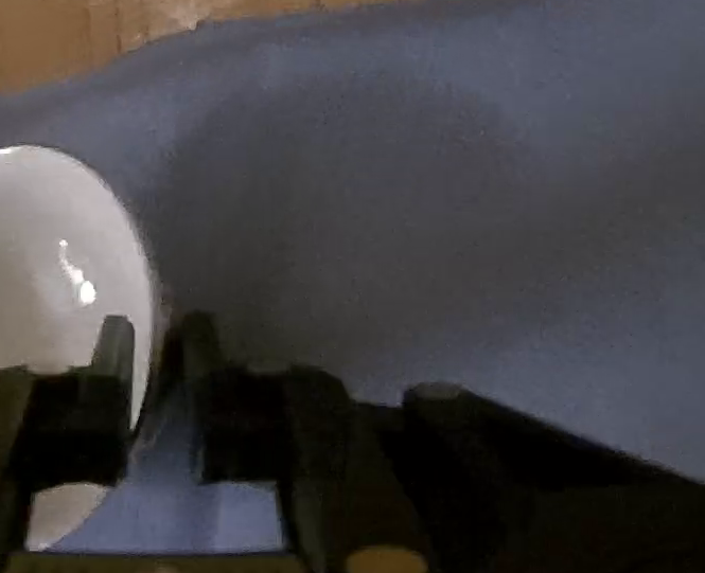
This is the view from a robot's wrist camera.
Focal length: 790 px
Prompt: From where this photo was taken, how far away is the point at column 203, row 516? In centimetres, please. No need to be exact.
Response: ~16 centimetres

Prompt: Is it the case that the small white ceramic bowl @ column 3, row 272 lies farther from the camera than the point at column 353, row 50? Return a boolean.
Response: false

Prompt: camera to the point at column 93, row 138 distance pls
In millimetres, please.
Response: ~207 millimetres

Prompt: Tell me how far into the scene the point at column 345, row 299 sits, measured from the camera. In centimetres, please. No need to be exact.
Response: ~17 centimetres

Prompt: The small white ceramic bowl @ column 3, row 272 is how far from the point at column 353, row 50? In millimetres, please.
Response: ~98 millimetres

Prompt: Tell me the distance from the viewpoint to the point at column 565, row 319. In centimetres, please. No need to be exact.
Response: ~15 centimetres

